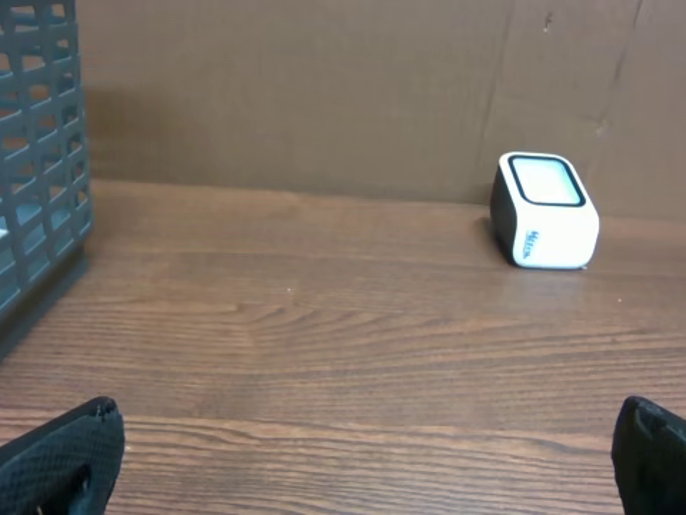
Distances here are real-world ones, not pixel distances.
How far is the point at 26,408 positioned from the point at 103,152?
1.356ft

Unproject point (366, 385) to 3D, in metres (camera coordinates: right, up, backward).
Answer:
(0.017, -0.091, -0.330)

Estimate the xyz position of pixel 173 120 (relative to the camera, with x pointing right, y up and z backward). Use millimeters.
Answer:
(-214, 173, -594)

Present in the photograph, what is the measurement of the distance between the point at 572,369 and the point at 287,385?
0.219 metres

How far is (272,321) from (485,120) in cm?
37.5

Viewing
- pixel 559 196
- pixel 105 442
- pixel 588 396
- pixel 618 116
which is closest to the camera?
pixel 105 442

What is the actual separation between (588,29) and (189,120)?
0.488 m

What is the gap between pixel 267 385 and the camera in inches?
12.78

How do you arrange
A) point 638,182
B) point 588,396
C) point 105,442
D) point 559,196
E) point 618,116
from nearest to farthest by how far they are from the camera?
point 105,442, point 588,396, point 559,196, point 618,116, point 638,182

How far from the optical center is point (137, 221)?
0.521 meters

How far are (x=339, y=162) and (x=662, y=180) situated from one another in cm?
43.1

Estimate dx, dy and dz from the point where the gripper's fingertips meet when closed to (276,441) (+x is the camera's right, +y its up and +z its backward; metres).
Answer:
(-0.043, -0.079, -0.190)

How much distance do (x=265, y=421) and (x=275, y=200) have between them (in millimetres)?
343

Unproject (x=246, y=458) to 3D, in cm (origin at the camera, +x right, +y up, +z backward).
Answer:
(-5.6, -11.8, -27.4)

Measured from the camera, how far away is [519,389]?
13.11 inches

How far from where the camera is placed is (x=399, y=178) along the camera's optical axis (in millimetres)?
615

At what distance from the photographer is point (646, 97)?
0.550 m

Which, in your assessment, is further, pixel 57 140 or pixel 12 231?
pixel 57 140

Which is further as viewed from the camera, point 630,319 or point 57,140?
point 630,319

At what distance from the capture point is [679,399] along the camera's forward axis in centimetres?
33.1

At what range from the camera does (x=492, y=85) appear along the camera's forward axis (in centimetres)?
55.3

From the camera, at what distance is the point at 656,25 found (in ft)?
1.677

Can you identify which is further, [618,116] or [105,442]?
[618,116]

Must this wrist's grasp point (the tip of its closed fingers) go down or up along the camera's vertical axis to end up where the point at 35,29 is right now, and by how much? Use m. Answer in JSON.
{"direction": "up", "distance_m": 0.181}

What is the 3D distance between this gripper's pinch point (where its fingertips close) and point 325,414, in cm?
22.3

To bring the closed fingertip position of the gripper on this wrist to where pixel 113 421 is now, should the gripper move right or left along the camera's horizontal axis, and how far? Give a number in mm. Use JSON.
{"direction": "left", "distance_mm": 48}

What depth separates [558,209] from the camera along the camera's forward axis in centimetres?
46.4
